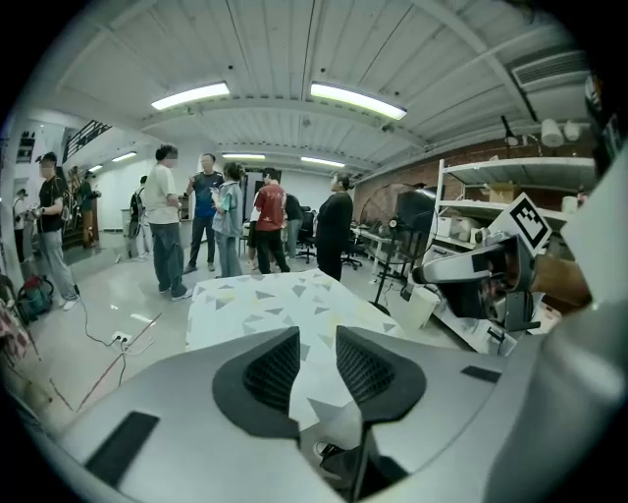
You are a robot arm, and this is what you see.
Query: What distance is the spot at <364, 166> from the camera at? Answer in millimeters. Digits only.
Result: 3977
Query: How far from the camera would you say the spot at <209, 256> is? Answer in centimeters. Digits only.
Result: 218.9
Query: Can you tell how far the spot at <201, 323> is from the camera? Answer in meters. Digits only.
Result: 0.389
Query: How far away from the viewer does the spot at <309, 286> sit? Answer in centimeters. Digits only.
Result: 74.9
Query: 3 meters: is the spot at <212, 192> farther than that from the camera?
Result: No
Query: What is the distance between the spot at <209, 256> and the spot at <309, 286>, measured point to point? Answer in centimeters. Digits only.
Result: 227.3
